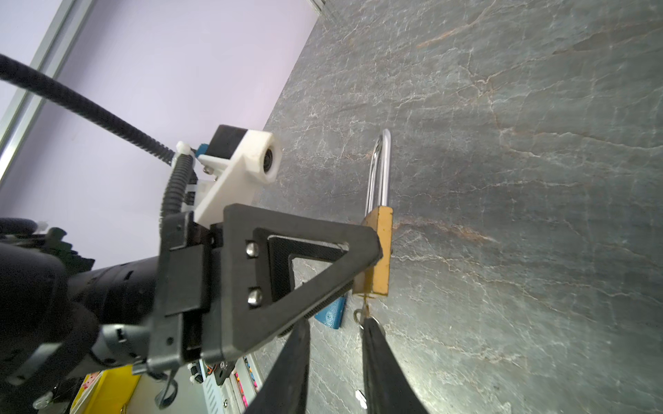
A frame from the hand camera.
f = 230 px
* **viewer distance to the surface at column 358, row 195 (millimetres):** 328
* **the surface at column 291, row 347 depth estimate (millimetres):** 77
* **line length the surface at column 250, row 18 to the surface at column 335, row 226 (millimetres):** 691
